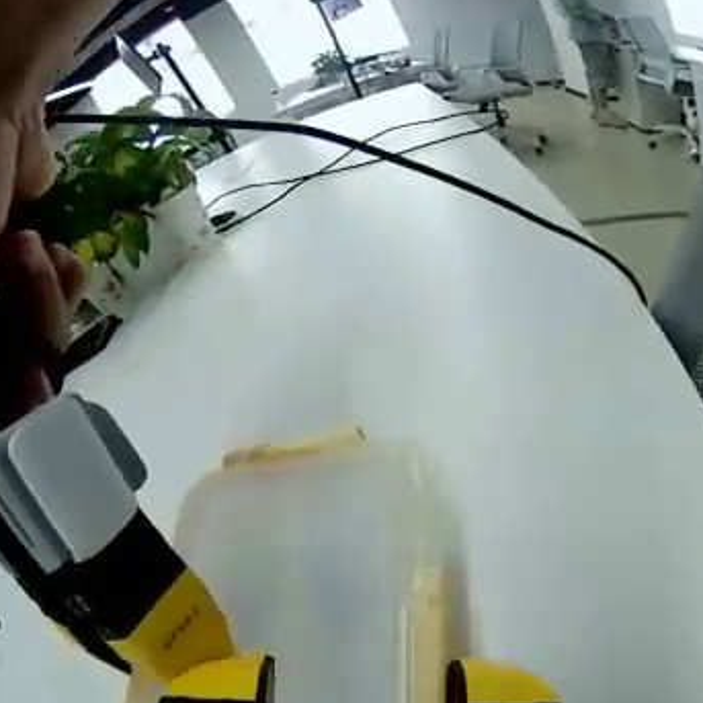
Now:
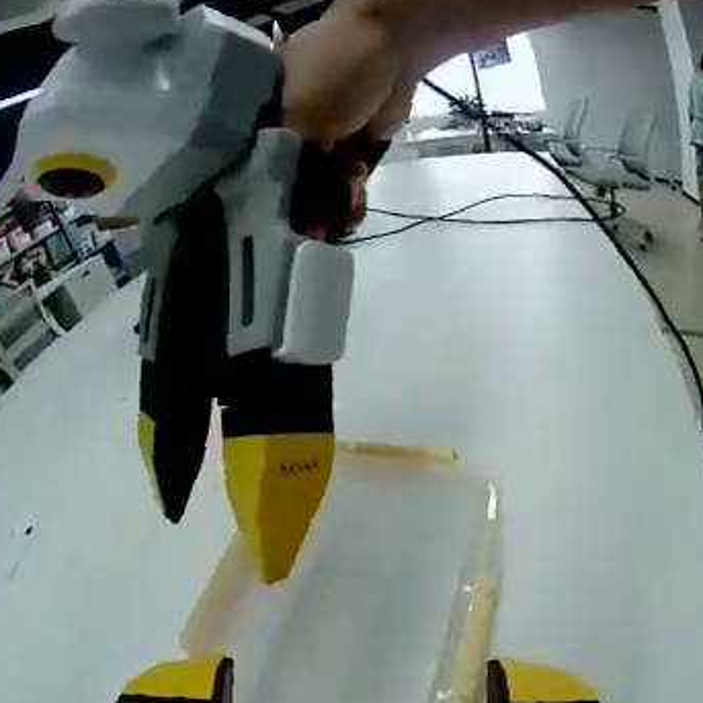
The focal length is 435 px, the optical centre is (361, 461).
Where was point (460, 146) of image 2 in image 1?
[332, 100]
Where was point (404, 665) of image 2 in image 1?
[377, 681]
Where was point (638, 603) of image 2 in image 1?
[624, 545]
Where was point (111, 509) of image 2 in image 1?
hidden
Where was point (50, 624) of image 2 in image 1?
out of view
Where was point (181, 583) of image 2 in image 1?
hidden
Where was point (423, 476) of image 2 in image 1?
[348, 460]
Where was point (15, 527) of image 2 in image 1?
out of view
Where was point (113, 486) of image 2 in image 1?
hidden
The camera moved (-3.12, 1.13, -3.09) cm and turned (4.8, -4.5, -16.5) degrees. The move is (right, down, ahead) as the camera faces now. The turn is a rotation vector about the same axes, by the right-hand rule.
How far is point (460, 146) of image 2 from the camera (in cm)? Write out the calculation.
In image 1: (332, 100)
Lens distortion: too large to triangulate
Estimated depth ≈ 241.6 cm
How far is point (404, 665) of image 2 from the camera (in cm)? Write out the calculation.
In image 1: (377, 681)
Lens distortion: too large to triangulate
Estimated depth ≈ 20.0 cm
